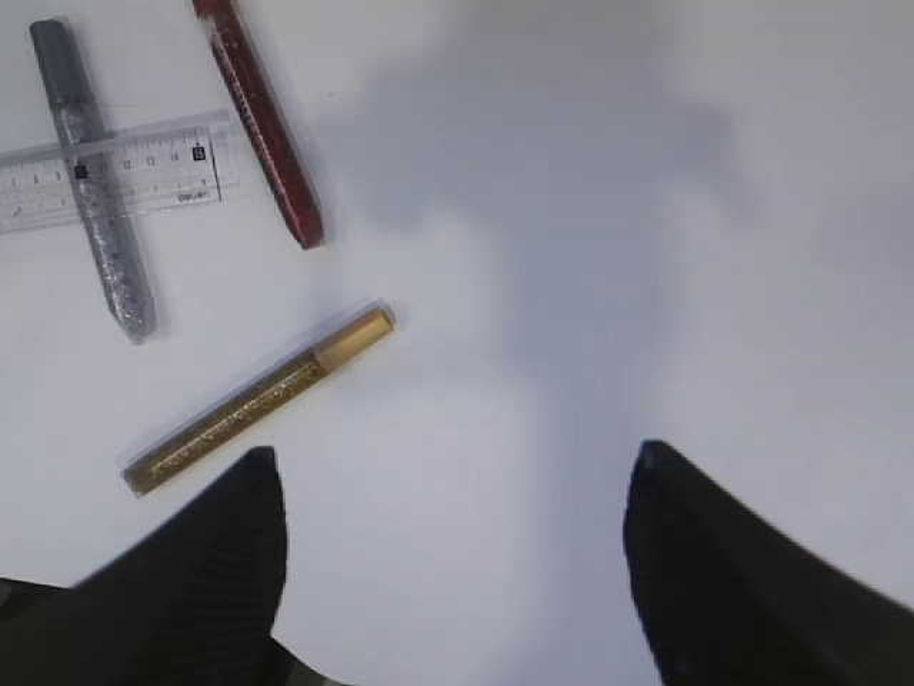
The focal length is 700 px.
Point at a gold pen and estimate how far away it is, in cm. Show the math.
Location: (257, 399)
Edge pixels: (128, 485), (391, 311)
Apparent size = √((391 - 128)² + (485 - 311)²) = 315 px
Actual size ≈ 13.1 cm
Depth = focal length × actual size / apparent size = 700 × 13.1 / 315 = 29.1 cm
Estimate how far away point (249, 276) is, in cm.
29.3
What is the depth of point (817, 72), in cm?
28.0
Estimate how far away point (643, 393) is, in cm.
29.7
